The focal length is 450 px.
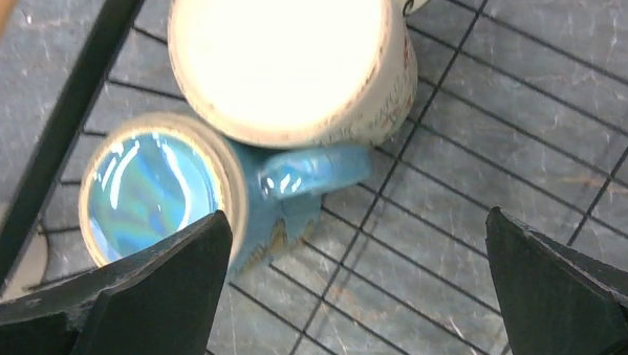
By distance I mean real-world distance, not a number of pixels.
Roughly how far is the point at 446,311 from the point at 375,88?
0.586 ft

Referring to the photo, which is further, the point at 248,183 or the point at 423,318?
the point at 423,318

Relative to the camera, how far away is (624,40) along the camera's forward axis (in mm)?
264

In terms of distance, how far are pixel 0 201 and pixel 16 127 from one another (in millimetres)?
65

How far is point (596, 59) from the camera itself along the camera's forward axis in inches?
10.61

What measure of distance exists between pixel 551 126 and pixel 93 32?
0.850ft

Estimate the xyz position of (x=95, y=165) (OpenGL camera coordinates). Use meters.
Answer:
(-0.095, 0.005, -0.211)

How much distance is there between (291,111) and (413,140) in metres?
0.14

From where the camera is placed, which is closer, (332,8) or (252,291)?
(332,8)

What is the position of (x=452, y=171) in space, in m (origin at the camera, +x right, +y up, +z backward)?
(0.093, 0.004, -0.297)

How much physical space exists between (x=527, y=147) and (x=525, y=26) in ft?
0.26

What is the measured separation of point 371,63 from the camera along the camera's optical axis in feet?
0.58

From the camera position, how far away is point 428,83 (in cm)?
29.8

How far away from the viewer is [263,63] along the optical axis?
0.19 m

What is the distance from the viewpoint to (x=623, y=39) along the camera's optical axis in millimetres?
265

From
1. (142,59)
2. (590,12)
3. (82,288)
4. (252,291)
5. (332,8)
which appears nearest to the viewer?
(82,288)

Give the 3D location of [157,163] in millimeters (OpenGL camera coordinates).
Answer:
(-66, 6, -202)

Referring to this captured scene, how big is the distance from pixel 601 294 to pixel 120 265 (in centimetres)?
9.6

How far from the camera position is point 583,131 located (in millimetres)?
272

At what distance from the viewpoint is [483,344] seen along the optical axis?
0.29 metres

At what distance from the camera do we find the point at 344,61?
181mm

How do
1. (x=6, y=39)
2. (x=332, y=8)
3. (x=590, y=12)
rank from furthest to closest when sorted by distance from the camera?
(x=6, y=39) → (x=590, y=12) → (x=332, y=8)

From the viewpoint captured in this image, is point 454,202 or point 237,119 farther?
point 454,202
